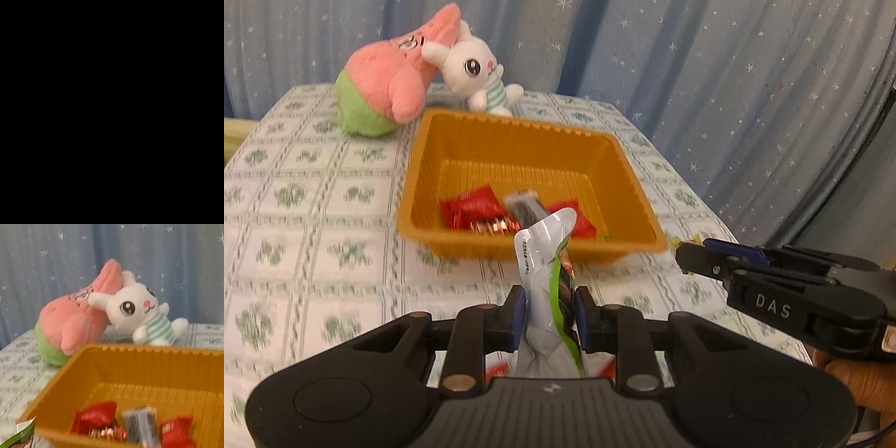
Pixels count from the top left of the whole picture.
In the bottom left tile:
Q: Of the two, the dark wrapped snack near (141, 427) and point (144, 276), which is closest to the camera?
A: The dark wrapped snack near (141, 427), by the look of it.
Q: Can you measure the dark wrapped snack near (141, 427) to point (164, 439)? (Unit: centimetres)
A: It comes to 3.9 cm.
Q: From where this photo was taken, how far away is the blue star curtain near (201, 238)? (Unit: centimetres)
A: Depth: 64.7 cm.
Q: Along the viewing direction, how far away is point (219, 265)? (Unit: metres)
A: Point (219, 265) sits about 0.628 m away.
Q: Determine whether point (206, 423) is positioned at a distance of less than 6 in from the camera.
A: Nope
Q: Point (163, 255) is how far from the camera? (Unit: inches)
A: Depth: 30.6 in.
